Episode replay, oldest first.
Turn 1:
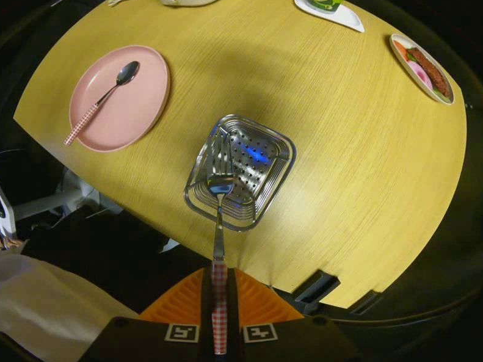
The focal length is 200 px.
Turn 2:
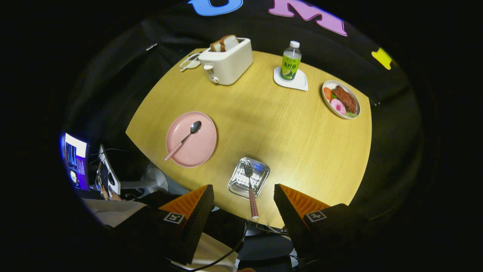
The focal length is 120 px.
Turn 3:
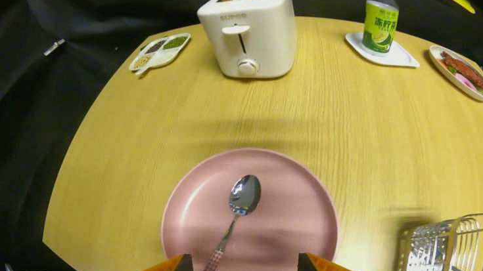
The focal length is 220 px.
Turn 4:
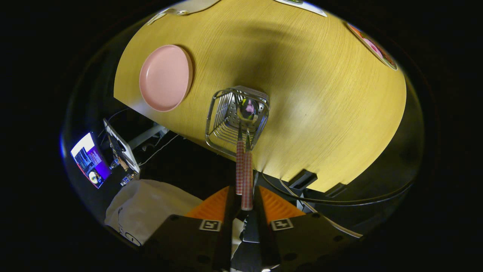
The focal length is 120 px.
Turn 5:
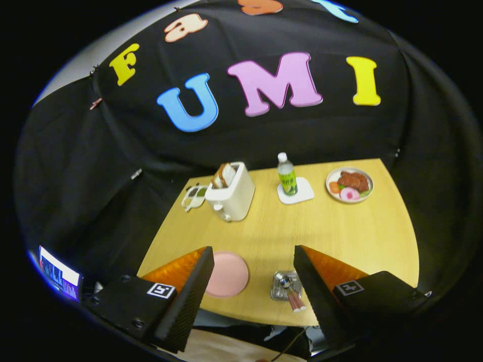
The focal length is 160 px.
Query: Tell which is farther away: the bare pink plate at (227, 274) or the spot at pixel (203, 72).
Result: That would be the spot at pixel (203, 72).
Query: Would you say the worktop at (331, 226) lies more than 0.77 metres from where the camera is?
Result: no
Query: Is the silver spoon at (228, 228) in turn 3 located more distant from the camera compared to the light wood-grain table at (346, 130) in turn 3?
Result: no
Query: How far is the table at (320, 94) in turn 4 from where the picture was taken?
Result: Approximately 0.186 metres.
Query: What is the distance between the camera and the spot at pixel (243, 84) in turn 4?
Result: Roughly 0.211 metres from the viewpoint.
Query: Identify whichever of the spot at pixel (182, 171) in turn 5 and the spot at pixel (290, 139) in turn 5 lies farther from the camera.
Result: The spot at pixel (182, 171) in turn 5, by depth.
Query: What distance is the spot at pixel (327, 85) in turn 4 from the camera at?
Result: Its depth is about 0.172 metres.
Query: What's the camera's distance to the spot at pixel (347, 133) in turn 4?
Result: Around 0.211 metres.
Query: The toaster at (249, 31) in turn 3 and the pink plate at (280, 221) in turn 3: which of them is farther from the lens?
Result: It's the toaster.
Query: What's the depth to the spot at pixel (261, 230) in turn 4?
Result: Depth: 0.060 metres.
